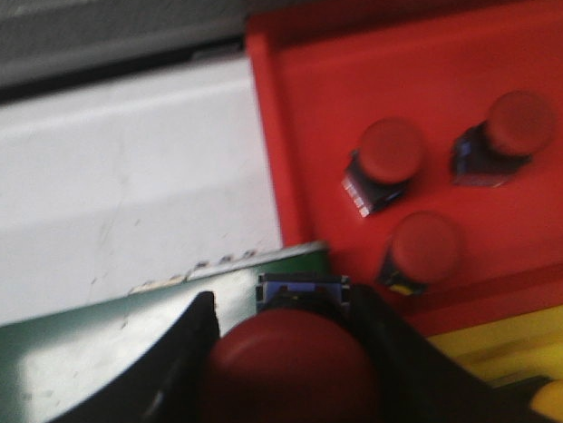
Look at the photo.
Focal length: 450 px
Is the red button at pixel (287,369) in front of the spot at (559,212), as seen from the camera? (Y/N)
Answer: Y
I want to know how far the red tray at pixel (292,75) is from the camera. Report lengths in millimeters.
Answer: 351 mm
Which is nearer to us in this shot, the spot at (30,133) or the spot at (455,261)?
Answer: the spot at (455,261)
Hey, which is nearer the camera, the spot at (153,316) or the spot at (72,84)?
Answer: the spot at (153,316)
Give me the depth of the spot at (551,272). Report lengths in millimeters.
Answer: 292 mm
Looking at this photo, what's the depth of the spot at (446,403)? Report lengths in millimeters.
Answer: 66 mm
